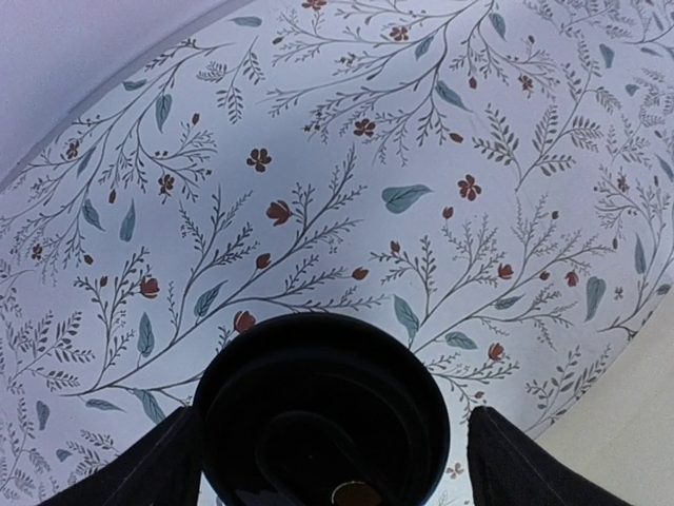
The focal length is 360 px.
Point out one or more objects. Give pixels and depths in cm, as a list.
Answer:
- black lid (321,411): 10.0 cm

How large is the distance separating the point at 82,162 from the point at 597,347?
0.43 meters

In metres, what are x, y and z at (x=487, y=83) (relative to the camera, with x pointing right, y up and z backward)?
(0.115, 0.123, -0.234)

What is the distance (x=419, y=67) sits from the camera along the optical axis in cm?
23.7

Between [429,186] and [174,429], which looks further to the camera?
[429,186]

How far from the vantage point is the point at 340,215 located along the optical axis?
0.745 feet

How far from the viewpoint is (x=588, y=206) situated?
8.68 inches

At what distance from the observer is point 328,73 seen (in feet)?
0.78

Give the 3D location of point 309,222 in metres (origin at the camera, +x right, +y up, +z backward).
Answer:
(-0.016, 0.016, -0.227)

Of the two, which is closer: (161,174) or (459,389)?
(459,389)

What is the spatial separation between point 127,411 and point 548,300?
12.26 inches

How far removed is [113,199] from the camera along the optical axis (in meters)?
0.24

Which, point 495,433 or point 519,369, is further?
point 519,369

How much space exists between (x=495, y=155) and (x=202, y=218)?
206mm

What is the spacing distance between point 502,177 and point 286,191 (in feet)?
0.48

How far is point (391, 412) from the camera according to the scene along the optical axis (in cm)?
9.9

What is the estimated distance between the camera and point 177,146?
238 mm

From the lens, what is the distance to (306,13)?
24.7 cm
